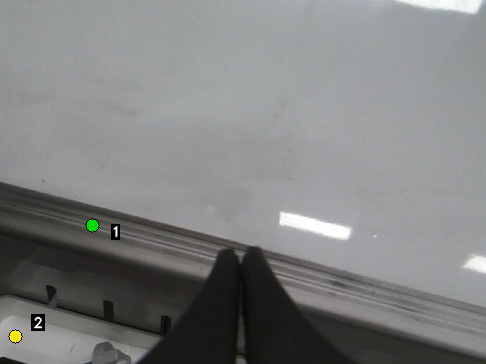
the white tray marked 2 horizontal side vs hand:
left
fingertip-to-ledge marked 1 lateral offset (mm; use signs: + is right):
-63
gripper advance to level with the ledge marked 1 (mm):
61
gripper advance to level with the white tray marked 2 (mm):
134
